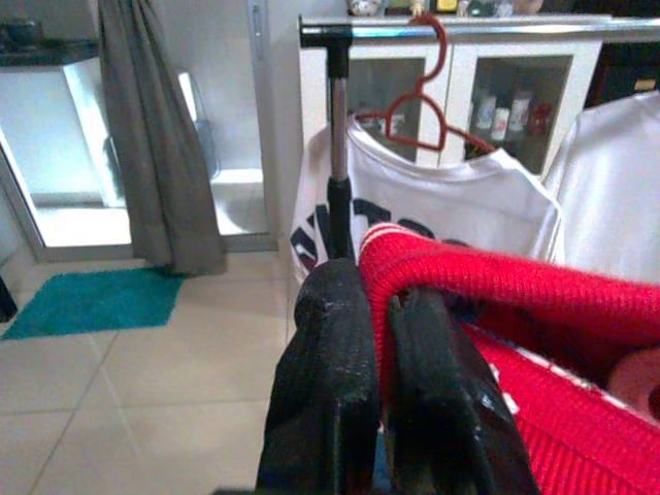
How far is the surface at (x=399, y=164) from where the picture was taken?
51.1 cm

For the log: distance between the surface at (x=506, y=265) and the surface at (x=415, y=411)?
3.2 cm

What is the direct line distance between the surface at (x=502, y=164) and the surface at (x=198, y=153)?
112.3 cm

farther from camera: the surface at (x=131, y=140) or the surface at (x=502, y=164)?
the surface at (x=131, y=140)

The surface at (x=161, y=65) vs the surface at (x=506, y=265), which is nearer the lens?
the surface at (x=506, y=265)

